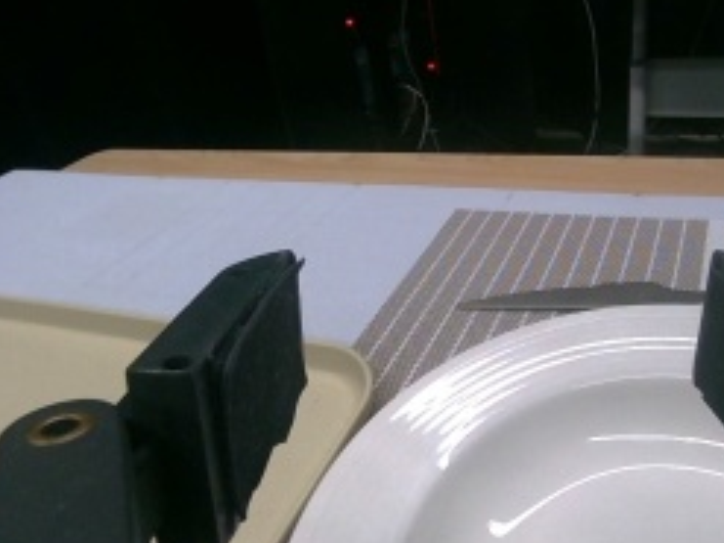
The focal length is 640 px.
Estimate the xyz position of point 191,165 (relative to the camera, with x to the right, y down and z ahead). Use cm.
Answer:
(-15.6, -9.9, 62.5)

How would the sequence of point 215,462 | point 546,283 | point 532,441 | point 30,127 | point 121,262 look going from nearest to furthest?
point 215,462 → point 532,441 → point 546,283 → point 121,262 → point 30,127

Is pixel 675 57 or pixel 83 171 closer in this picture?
pixel 83 171

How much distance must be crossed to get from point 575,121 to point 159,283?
148.7 centimetres

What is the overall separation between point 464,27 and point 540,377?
1.600 meters

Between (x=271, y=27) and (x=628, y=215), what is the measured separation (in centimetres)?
128.6

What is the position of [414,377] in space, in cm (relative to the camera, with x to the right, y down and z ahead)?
(2.4, 4.6, 28.0)

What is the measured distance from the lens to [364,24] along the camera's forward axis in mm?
1798

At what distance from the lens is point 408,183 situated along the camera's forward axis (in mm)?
491

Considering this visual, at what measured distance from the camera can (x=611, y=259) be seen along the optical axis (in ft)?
1.044

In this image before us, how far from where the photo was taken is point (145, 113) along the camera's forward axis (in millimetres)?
1476

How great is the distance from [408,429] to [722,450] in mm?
106

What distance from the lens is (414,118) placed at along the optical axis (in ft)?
6.368

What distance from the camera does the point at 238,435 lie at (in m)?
0.078

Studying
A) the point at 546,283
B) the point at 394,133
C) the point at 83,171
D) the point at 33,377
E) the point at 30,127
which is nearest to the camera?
the point at 546,283

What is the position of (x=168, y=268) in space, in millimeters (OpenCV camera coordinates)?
(-121, -2, 426)

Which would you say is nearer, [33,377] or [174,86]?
[33,377]

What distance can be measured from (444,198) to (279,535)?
0.859ft

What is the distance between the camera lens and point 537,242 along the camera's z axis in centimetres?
35.0

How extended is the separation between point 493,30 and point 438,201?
1.348 meters

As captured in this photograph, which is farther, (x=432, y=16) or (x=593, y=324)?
(x=432, y=16)

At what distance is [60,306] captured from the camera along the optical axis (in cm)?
37.7

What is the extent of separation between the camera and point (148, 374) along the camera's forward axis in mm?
72
